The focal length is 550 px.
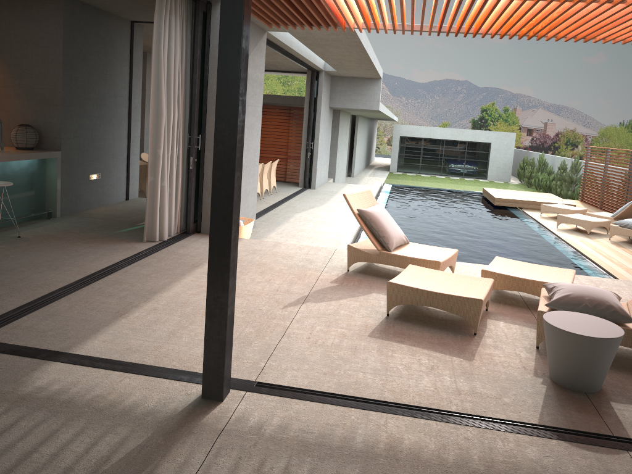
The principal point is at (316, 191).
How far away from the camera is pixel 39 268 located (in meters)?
5.10

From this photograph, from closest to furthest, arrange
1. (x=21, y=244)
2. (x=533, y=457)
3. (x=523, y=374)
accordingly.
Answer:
(x=533, y=457)
(x=523, y=374)
(x=21, y=244)

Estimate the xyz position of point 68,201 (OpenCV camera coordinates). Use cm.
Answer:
(-346, 14, 762)

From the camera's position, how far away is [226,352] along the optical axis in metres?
2.93

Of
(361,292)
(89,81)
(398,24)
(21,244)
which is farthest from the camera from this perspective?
(89,81)

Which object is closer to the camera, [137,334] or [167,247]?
[137,334]

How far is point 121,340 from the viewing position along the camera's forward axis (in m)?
3.69

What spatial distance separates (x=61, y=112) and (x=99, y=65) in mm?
1127

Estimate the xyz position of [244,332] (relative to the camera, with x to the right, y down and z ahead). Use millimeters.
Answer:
(-523, 1031, 3968)

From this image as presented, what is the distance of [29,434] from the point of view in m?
2.54

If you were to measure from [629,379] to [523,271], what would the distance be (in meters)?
1.70

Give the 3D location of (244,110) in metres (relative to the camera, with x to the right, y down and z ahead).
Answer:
(-0.37, -0.42, 2.86)

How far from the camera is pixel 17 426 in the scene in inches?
102

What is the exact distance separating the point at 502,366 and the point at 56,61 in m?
6.56

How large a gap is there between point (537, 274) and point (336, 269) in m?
2.01

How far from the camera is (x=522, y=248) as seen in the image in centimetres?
925

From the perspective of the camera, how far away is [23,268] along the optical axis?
16.6 ft

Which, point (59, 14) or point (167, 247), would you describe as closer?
point (167, 247)

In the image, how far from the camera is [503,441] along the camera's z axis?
277 cm

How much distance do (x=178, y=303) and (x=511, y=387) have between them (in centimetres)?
261

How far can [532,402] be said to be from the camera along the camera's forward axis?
324cm

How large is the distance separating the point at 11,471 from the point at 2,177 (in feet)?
16.9

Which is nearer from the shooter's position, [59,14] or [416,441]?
[416,441]
